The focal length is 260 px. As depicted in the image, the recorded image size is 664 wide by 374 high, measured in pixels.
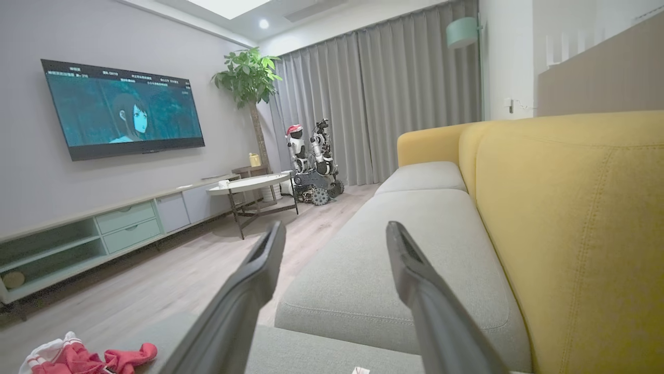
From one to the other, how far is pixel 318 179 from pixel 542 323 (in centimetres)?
281.2

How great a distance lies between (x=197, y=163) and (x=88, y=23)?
1410 millimetres

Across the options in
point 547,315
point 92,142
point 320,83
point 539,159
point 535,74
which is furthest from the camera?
point 320,83

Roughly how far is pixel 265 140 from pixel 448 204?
3135 mm

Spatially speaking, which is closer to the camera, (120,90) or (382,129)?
(120,90)

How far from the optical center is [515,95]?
1.65 m

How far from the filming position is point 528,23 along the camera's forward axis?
1.28 metres

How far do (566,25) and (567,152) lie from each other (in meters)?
1.37

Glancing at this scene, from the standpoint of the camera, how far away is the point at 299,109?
12.820 feet

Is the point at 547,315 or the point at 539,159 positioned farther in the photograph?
the point at 539,159

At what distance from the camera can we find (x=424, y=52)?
3.08 metres

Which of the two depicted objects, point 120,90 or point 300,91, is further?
point 300,91

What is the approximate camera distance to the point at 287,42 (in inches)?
143.90

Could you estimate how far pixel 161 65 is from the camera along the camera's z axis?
246.0cm

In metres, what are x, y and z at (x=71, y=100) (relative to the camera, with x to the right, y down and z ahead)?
(-1.934, -0.798, 1.804)

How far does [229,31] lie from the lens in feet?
10.85

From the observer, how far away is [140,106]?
7.378 ft

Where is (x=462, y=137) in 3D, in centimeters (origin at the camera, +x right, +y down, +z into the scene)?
(105.1, -57.2, 206.0)

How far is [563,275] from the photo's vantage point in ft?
1.19

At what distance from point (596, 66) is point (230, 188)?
2.18 metres

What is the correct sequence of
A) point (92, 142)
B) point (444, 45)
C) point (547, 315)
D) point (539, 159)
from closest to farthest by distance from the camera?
point (547, 315), point (539, 159), point (92, 142), point (444, 45)

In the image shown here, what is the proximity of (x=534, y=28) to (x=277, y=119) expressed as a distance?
11.312 feet

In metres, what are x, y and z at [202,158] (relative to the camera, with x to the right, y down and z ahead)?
(-1.464, -0.562, 2.868)
